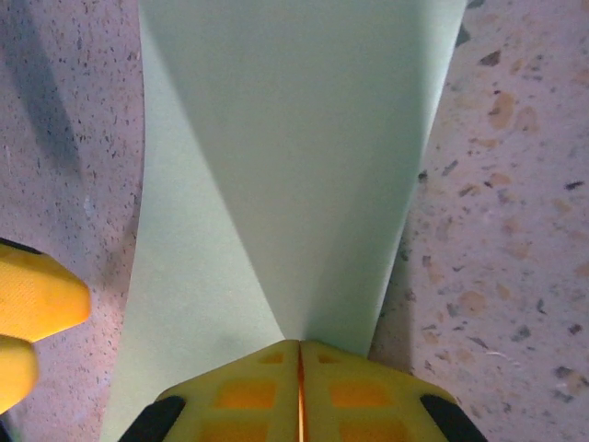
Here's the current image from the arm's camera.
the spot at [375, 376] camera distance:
7.1 cm
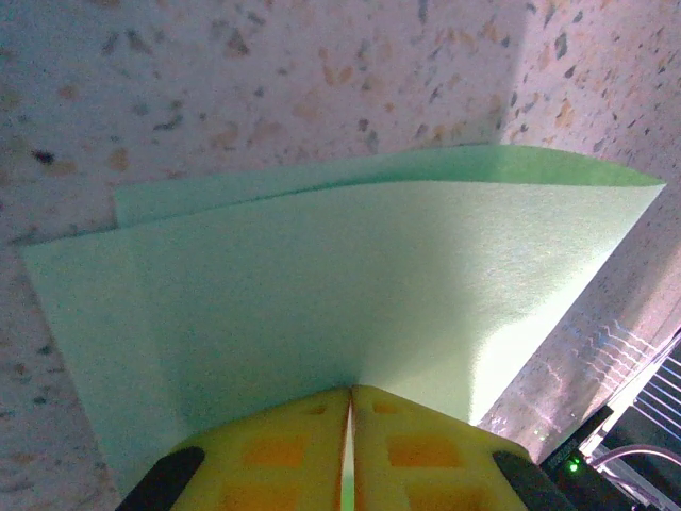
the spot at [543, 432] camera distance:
29.4 cm
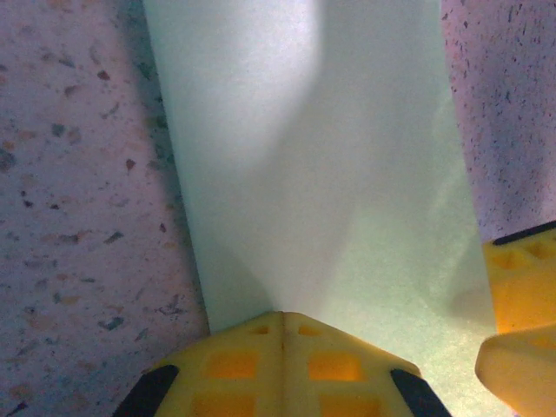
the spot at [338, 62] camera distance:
8.6 cm
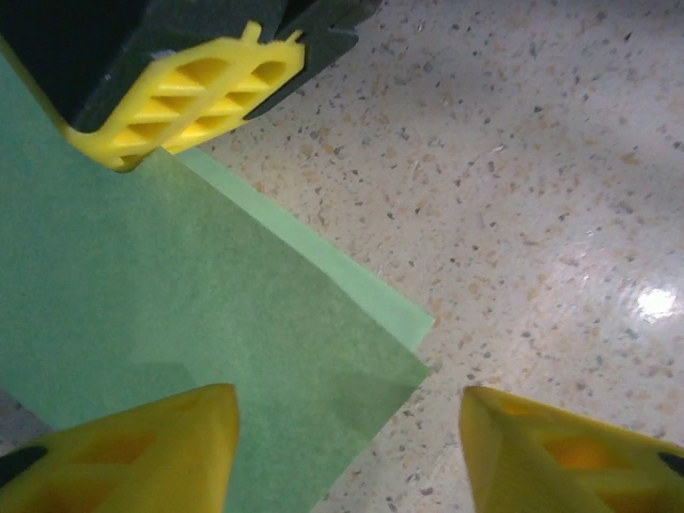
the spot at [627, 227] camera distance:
13.6 cm
